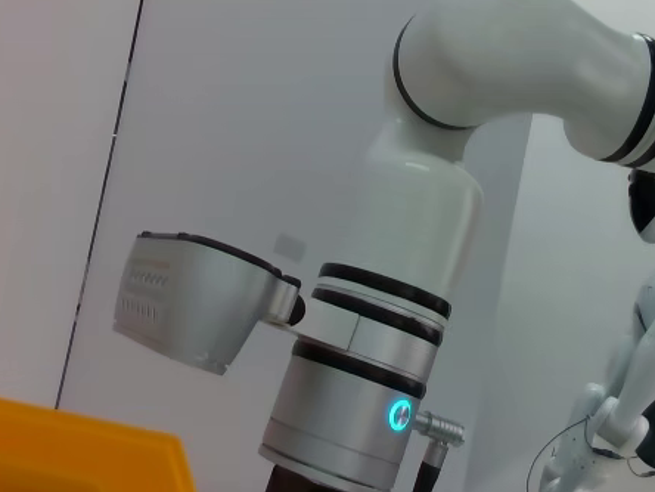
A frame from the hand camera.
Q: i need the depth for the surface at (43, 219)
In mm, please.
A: 773
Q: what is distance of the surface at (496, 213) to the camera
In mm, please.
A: 830
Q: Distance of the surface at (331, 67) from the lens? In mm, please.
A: 849
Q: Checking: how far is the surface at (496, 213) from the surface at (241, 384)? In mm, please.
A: 287
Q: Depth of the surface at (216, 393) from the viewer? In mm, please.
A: 847
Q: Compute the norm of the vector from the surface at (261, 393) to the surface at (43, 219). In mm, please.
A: 253
